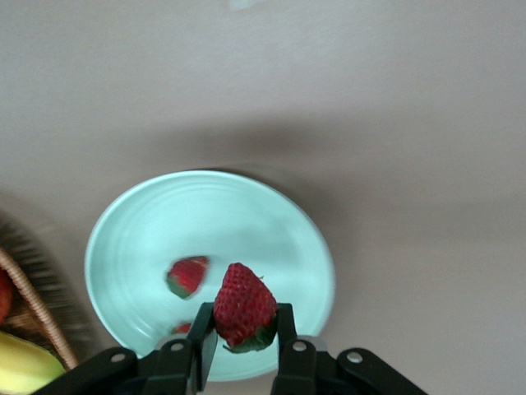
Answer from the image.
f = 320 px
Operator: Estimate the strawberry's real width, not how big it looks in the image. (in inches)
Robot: 1.2
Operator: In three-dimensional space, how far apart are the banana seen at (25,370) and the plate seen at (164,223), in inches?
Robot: 6.6
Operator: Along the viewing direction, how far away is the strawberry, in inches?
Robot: 5.7
